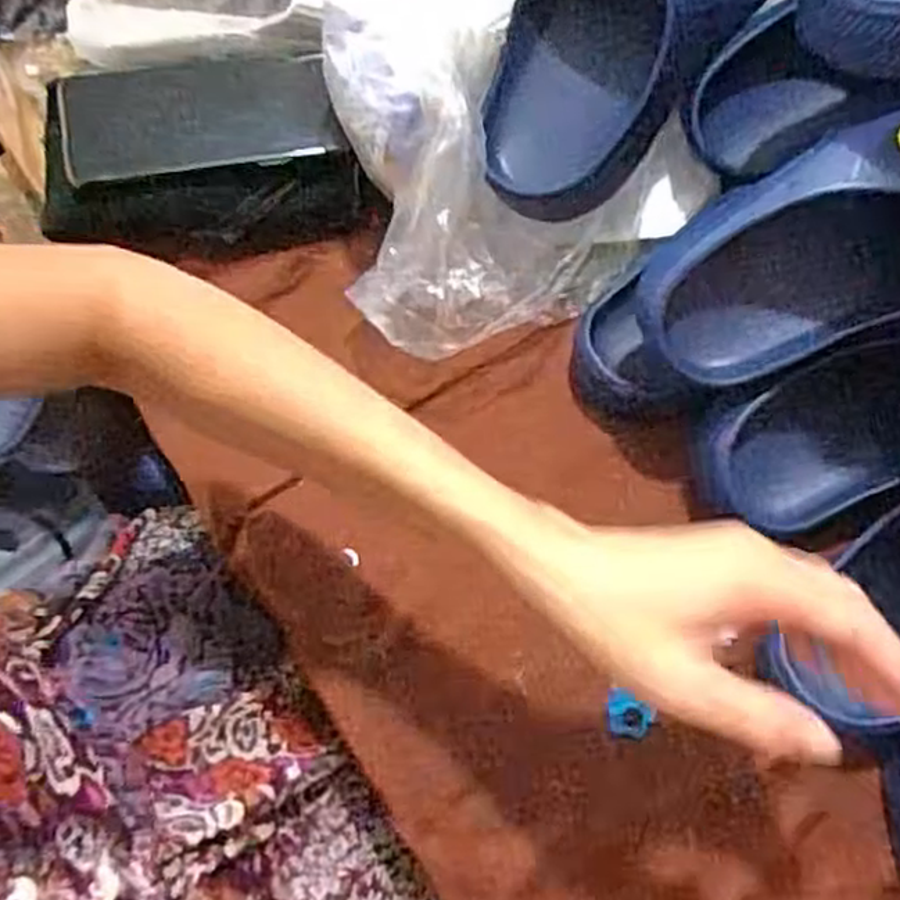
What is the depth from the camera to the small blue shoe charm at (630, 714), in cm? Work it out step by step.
Edges: (604, 716), (657, 716)
Real span parallel to the image plane ≈ 2.8 cm
Span in the image = 657 - 604 = 53 px
Focal length ≈ 970 px
Depth = focal length * real span / span in the image = 970 * 2.8 / 53 = 51.2 cm
